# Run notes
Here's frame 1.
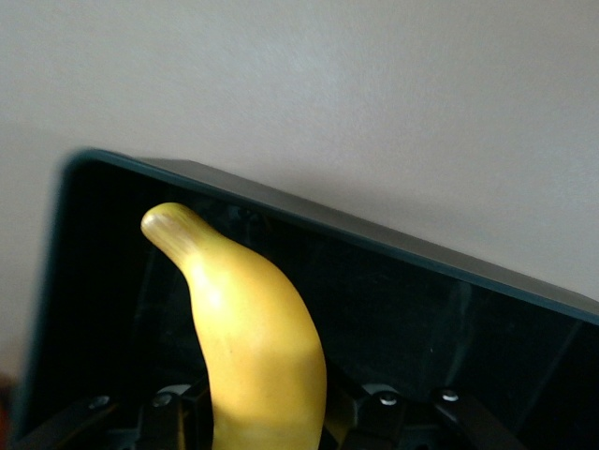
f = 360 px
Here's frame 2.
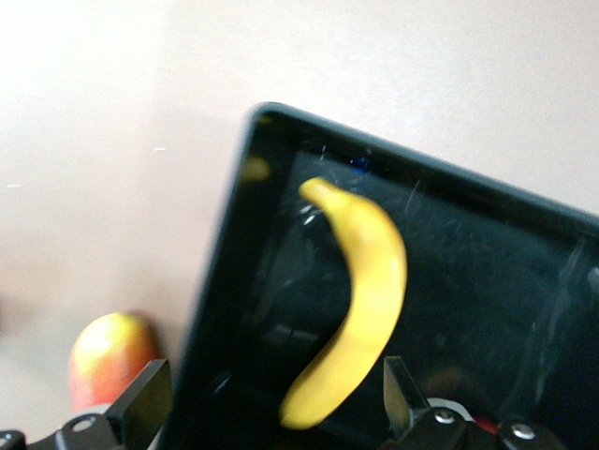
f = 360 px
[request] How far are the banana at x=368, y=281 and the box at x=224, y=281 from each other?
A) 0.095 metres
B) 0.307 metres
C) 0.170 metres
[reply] A
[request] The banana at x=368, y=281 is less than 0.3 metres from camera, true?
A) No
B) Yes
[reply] B
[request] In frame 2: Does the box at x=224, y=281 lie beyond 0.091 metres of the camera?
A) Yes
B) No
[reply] A
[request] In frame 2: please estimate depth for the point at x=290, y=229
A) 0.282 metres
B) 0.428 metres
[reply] A
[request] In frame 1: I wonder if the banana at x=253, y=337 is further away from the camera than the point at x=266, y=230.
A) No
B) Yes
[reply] A
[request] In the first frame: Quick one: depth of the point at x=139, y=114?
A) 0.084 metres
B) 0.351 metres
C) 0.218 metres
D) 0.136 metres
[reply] C
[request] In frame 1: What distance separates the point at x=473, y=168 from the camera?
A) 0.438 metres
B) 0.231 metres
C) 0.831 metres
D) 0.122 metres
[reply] B
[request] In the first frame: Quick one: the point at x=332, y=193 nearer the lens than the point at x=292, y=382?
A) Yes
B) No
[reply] B
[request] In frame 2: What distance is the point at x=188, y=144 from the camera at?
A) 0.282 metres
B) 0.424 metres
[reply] A
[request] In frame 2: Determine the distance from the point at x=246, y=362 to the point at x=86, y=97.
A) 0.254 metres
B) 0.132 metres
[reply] A
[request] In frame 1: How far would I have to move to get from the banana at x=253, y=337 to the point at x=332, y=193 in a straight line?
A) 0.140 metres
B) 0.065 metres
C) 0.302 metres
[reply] A
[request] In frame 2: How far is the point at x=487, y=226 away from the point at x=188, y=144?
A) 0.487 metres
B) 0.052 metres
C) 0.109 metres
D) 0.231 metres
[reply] D
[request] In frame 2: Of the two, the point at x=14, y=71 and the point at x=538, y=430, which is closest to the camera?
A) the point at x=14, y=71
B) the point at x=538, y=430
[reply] B
